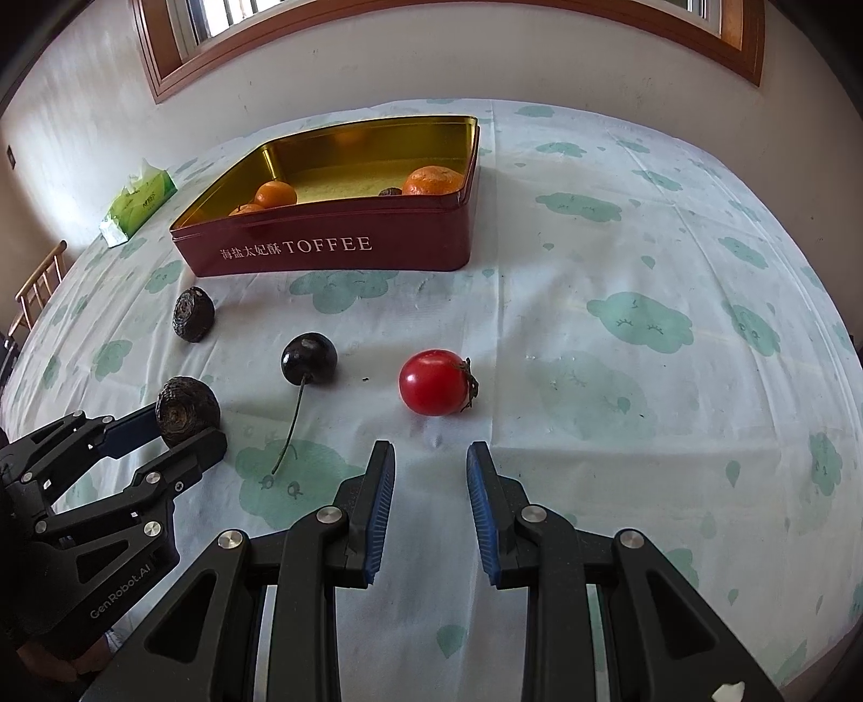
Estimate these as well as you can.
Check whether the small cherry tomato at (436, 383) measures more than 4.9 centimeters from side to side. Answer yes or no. No
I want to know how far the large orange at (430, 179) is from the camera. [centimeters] About 17.2 centimeters
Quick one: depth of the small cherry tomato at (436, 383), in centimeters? About 12.9 centimeters
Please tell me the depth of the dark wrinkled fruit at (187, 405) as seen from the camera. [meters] About 0.132 meters
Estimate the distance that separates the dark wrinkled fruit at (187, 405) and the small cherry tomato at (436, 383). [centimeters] About 12.3 centimeters
